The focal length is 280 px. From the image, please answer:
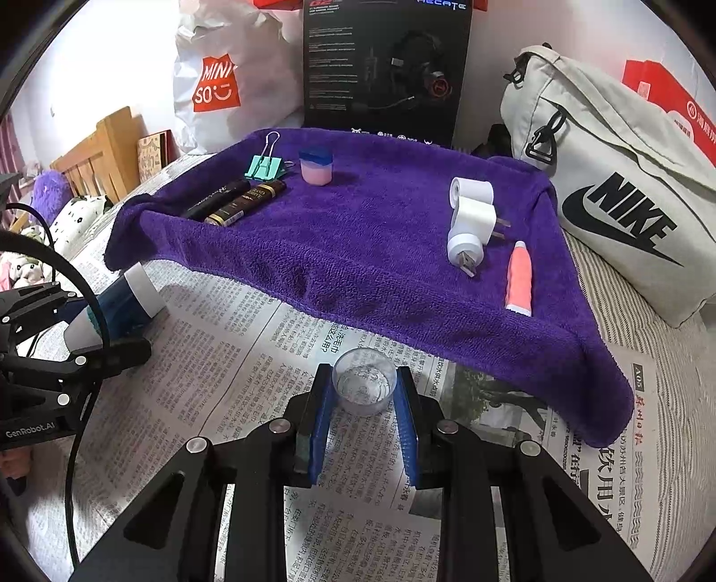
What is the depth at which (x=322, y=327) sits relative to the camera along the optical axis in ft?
0.478

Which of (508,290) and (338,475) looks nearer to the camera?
(338,475)

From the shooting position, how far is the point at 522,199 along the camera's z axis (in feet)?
0.711

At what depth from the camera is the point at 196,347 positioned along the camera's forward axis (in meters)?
0.133

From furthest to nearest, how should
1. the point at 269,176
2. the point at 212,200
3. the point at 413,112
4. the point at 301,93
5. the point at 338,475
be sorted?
the point at 301,93 > the point at 413,112 > the point at 269,176 > the point at 212,200 > the point at 338,475

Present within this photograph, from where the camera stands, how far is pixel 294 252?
0.126 metres

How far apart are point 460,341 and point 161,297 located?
0.182 meters

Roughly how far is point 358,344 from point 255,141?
0.281m

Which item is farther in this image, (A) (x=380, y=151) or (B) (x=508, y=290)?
(A) (x=380, y=151)

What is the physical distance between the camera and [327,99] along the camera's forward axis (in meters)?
0.294

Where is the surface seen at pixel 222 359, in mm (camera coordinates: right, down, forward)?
(-75, 29, 130)

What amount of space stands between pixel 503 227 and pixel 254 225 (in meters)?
0.204

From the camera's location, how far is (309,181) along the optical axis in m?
0.238

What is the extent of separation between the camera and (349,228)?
0.194 meters

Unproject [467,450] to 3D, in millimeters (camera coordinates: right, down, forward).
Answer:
(29, 41, 65)

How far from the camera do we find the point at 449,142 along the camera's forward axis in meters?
0.295

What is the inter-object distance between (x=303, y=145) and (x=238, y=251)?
0.689 ft

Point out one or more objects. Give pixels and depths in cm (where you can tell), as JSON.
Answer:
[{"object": "purple towel", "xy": [358, 250], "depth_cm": 17.9}, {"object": "teal binder clip", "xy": [265, 166], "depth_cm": 24.4}, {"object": "small clear cup", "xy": [365, 385]}, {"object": "pink jar", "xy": [317, 168], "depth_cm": 22.4}, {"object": "pink tube", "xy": [519, 281], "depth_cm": 15.1}, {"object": "wooden headboard", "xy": [103, 151]}]
